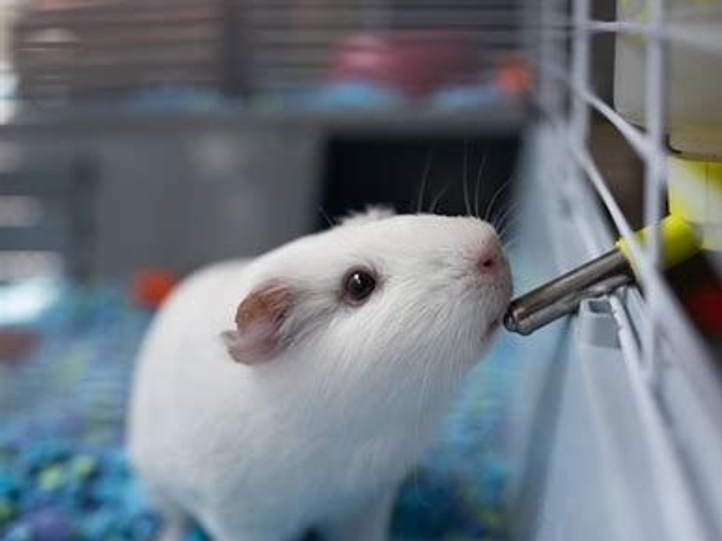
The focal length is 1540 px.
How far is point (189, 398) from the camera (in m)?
0.591
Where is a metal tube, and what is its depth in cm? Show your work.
Pixel: (568, 293)
Edge pixels: (504, 325), (627, 262)
Size in pixels = sqrt((627 - 504)**2 + (325 - 262)**2) = 138 px
Actual size ~ 4.6 cm
Depth = focal length * actual size / size in pixels = 1540 * 4.6 / 138 = 51.3 cm
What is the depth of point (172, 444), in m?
0.604
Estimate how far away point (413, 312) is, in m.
0.523
